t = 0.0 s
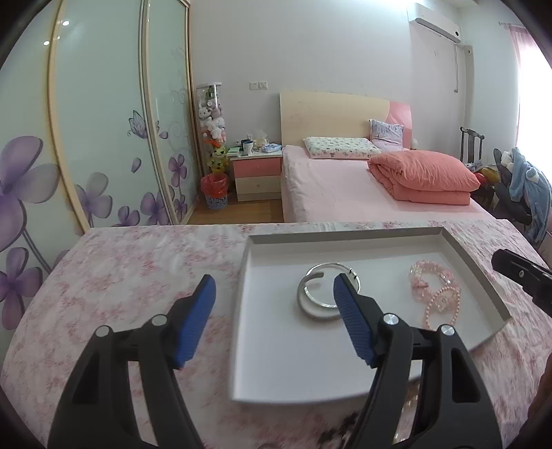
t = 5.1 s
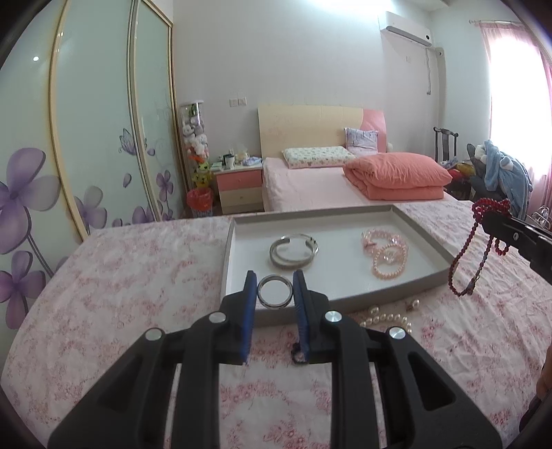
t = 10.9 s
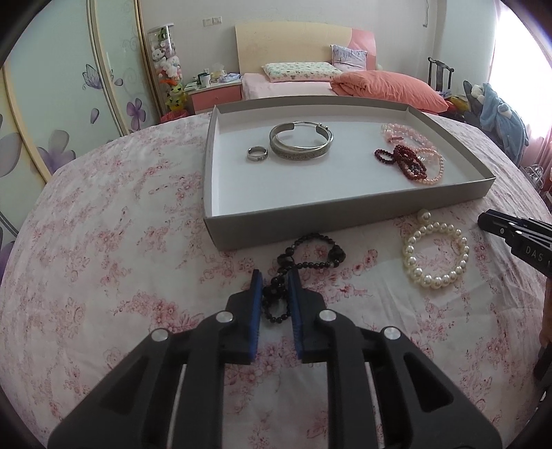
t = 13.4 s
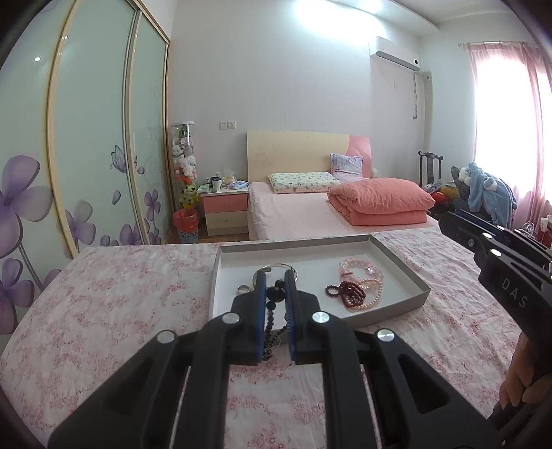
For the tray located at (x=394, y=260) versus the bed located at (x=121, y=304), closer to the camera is the bed.
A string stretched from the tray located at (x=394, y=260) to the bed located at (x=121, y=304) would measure 20 in.
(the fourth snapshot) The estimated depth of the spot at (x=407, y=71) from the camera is 79 in.
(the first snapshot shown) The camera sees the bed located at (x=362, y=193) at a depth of 46 in.
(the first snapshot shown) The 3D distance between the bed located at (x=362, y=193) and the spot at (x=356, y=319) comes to 47 in.
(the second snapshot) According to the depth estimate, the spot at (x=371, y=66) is 71 in from the camera.
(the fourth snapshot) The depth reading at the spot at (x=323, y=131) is 88 in.
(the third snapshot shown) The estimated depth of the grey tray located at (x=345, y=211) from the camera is 5 in.
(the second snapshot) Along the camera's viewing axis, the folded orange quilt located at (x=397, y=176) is 44 in out.
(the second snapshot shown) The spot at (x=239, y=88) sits 73 in from the camera.
